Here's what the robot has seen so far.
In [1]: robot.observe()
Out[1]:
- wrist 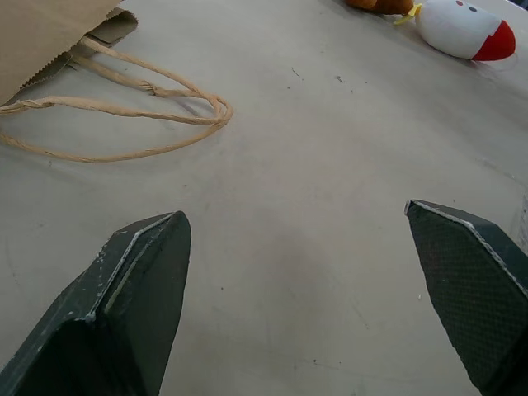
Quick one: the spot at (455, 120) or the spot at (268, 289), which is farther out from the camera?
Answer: the spot at (455, 120)
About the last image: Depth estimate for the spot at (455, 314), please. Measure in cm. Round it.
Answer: about 8 cm
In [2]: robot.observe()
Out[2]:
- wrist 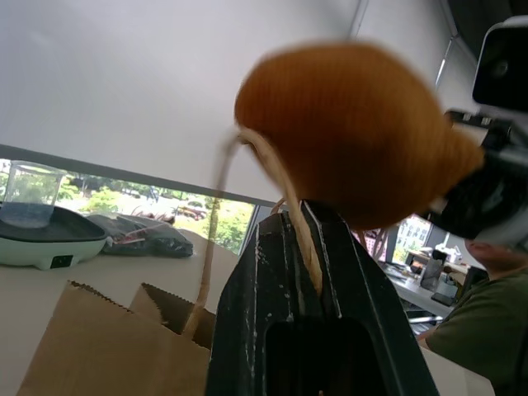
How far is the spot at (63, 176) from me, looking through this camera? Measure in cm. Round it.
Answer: about 58 cm
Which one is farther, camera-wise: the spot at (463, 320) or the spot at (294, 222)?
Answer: the spot at (463, 320)
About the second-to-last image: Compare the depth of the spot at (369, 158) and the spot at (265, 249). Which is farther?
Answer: the spot at (369, 158)
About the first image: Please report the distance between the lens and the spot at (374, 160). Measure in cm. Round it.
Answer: about 19 cm
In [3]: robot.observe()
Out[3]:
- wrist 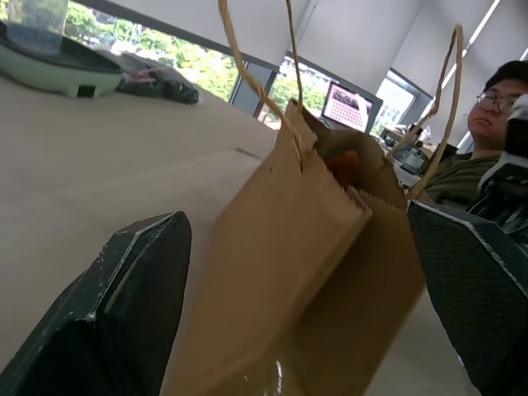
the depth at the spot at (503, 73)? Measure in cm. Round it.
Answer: about 93 cm
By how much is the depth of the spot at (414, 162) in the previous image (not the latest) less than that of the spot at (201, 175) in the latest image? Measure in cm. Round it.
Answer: 34 cm
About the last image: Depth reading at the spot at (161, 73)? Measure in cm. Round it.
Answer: about 66 cm
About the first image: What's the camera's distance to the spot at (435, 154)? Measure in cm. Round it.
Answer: about 21 cm
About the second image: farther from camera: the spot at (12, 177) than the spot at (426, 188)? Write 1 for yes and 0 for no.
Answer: 1
